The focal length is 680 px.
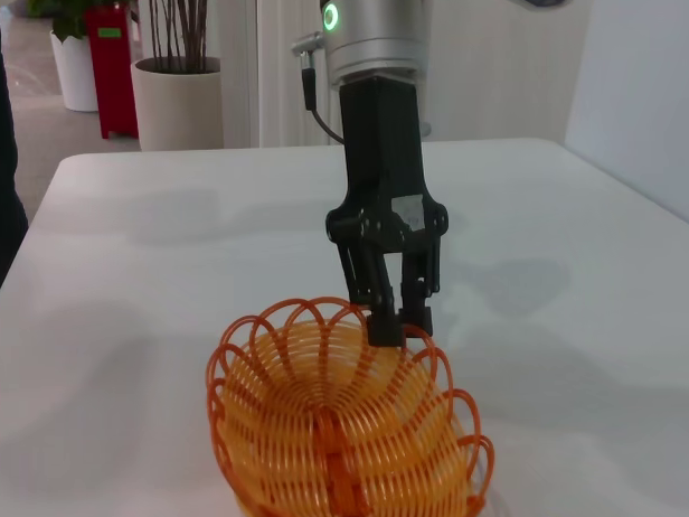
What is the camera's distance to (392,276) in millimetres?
531

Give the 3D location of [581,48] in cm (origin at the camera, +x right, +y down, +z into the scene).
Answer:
(28.3, -25.1, 81.4)

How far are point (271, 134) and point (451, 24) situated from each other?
445 millimetres

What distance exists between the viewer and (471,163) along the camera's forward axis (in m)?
0.790

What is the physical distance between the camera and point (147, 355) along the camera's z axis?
16.89 inches

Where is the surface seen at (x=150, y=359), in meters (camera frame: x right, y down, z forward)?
(-0.121, 0.063, 0.425)

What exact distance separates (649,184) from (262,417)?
52.8 centimetres

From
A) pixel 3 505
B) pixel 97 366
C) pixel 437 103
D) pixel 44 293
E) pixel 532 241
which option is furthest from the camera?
pixel 437 103

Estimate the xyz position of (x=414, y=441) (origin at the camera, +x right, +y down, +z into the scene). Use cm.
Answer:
(3.5, 9.1, 33.9)

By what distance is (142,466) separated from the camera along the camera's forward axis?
34.3 cm

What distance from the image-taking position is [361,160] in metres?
0.361

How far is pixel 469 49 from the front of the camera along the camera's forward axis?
1131 mm

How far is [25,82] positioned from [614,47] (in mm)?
4033

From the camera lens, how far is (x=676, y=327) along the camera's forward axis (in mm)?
475

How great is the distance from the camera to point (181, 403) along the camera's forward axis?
38.8 centimetres

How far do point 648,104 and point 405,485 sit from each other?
0.544 metres

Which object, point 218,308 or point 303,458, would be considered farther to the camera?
point 218,308

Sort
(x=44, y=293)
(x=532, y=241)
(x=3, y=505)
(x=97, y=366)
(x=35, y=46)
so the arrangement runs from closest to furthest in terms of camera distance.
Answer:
(x=3, y=505) < (x=97, y=366) < (x=44, y=293) < (x=532, y=241) < (x=35, y=46)

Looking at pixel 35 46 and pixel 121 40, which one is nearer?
pixel 121 40

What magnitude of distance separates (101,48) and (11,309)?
2848mm

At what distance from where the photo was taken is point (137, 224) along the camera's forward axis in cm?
61.0

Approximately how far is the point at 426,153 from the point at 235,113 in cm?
136.6

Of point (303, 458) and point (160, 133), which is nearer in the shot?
point (303, 458)
